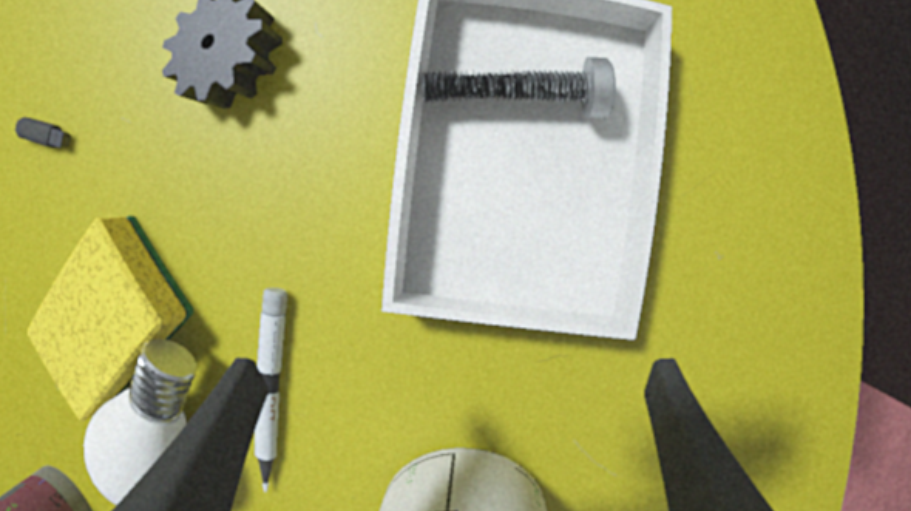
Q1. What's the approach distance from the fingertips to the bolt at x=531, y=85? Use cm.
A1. ~10.0 cm

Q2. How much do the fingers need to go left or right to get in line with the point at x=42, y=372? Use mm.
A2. 259 mm to the left

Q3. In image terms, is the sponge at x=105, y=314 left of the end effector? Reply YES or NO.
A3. YES

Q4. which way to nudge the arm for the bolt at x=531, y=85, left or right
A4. Right

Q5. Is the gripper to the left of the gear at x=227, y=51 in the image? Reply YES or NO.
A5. NO

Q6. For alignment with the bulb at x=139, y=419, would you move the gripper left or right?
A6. Left

